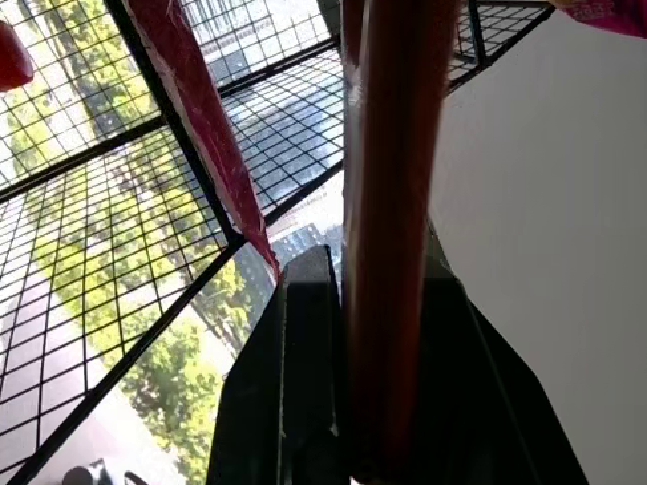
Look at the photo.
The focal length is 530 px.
In this photo, does the point at (112, 460) lie less than 83 centimetres from the point the shot was taken from?
A. No
B. Yes
B
Distance of the point at (233, 198) from camera < 25 centimetres?
A. No
B. Yes
B
Report the depth difference of the point at (185, 113) with respect to the point at (259, 358).
A. 3.1 centimetres
B. 5.7 centimetres
C. 1.7 centimetres
B
Compare the depth of the point at (213, 100) and the point at (307, 295). Which is farther?
A. the point at (213, 100)
B. the point at (307, 295)
A
Let me know the depth of the point at (412, 396).
A. 6.4 centimetres
B. 44.4 centimetres
C. 23.2 centimetres
D. 12.1 centimetres
A
Distance, the point at (233, 198) to the point at (307, 295)?
A. 6.9 centimetres
B. 53.0 centimetres
C. 13.6 centimetres
D. 26.9 centimetres
A
